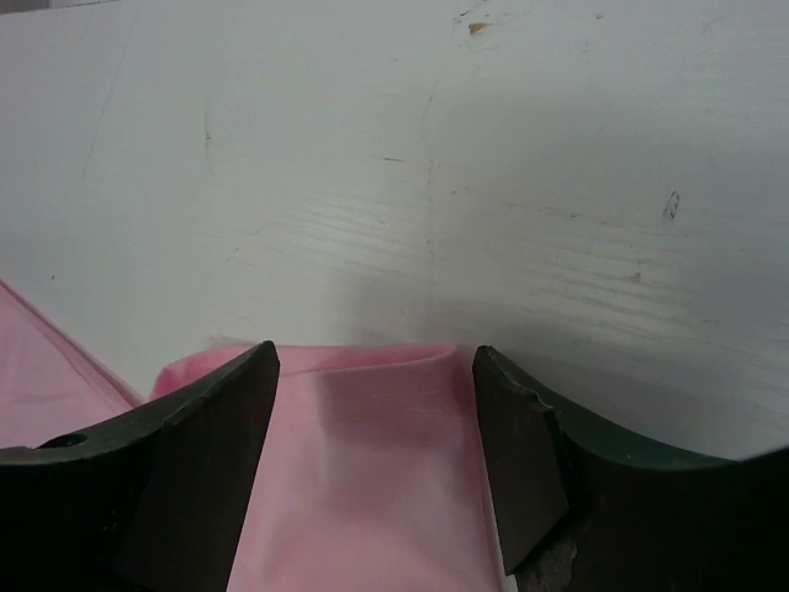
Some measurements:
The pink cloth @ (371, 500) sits 0.061 m from the gripper's fingertips.
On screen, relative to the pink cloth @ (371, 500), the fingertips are higher.
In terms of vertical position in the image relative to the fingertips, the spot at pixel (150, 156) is further up.
